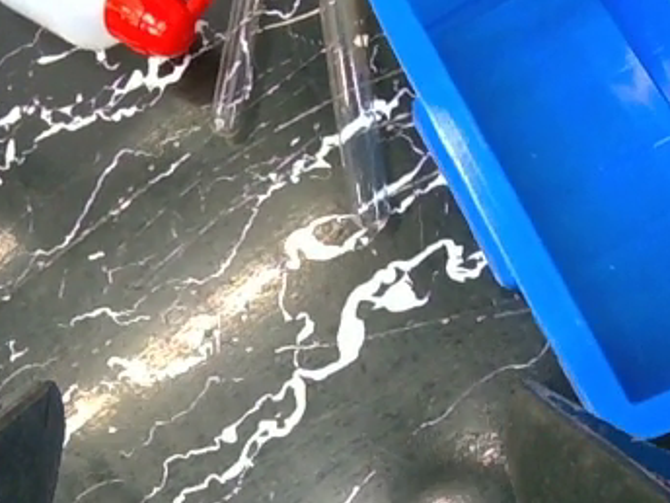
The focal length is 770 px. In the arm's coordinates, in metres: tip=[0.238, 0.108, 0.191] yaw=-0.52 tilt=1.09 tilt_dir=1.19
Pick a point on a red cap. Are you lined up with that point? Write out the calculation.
Red cap: at (150, 18)
Where the gripper would land if lowered vertically: (403, 430)
Error right in the image ≈ -0.102 m
Error up in the image ≈ 0.187 m
Image right, in the arm's axes = (cos(yaw), sin(yaw)) = (cos(-0.52), sin(-0.52)) = (0.868, -0.497)
Image up, in the arm's axes = (-sin(yaw), cos(yaw)) = (0.497, 0.868)
Move = error right · image right + error up · image up = -0.102 · (0.868, -0.497) + 0.187 · (0.497, 0.868) = (0.004, 0.213) m
New position = tip + move = (0.238, 0.108) + (0.004, 0.213) = (0.242, 0.321) m
Length of the move = √(0.004² + 0.213²) = 0.213 m
Lined up (within 0.02 m)? 0.213 ≥ 0.02, so no
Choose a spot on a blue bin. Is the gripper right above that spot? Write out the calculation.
Blue bin: at (643, 20)
Where the gripper would land if lowered vertically: (403, 430)
Error right in the image ≈ 0.103 m
Error up in the image ≈ 0.151 m
Image right, in the arm's axes = (cos(yaw), sin(yaw)) = (cos(-0.52), sin(-0.52)) = (0.868, -0.497)
Image up, in the arm's axes = (-sin(yaw), cos(yaw)) = (0.497, 0.868)
Move = error right · image right + error up · image up = 0.103 · (0.868, -0.497) + 0.151 · (0.497, 0.868) = (0.164, 0.080) m
New position = tip + move = (0.238, 0.108) + (0.164, 0.080) = (0.402, 0.188) m
Length of the move = √(0.164² + 0.080²) = 0.182 m
Lined up (within 0.02 m)? 0.182 ≥ 0.02, so no
